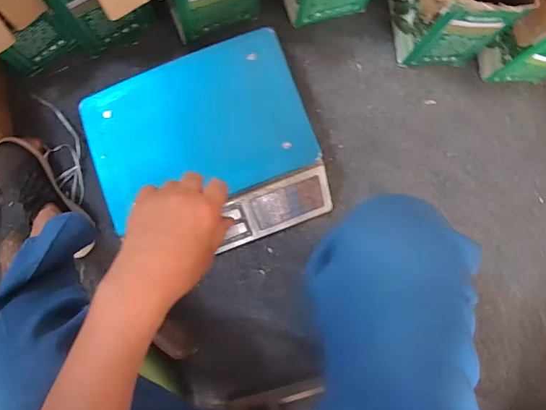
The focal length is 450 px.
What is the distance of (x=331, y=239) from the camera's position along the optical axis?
0.374 meters

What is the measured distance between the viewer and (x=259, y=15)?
0.772 m

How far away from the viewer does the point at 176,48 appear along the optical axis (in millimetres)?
764

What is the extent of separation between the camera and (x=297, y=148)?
647 millimetres

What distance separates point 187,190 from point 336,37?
543mm

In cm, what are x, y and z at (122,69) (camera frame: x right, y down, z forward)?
(-28.8, -24.9, 77.3)

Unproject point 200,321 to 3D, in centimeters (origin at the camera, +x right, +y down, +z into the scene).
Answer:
(-12.5, 19.3, 72.4)

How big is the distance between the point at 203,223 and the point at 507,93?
70.2 centimetres

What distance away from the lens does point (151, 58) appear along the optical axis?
76.8cm

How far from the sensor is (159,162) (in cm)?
64.2

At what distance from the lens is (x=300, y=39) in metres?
0.771

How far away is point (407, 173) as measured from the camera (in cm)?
76.3

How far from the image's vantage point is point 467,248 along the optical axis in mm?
331

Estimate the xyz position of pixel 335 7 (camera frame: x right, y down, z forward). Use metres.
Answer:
(0.101, -0.349, 0.724)
